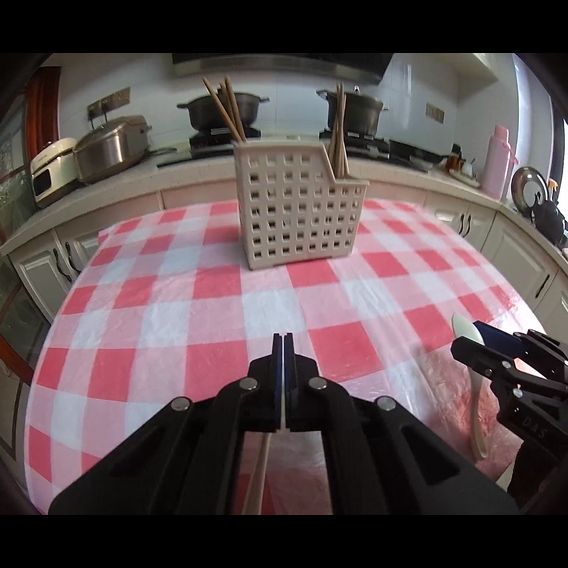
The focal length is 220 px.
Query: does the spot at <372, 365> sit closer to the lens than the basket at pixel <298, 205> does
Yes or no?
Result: Yes
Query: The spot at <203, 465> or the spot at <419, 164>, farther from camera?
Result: The spot at <419, 164>
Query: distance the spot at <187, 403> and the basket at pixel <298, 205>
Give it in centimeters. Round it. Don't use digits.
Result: Twenty-one centimetres
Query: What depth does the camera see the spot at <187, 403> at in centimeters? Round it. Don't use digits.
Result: Seven centimetres
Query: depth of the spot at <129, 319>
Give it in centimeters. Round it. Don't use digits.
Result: Twenty centimetres
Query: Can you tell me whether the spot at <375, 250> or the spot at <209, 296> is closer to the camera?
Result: The spot at <209, 296>
